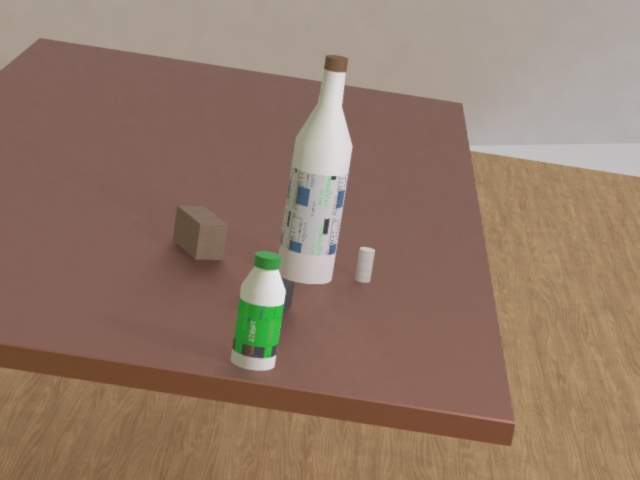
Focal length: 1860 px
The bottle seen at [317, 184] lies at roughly 2.44 metres from the camera.
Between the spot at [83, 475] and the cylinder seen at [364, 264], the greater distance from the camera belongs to the spot at [83, 475].
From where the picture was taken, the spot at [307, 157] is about 2.44 metres away.
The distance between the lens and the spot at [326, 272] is 2.49 metres.
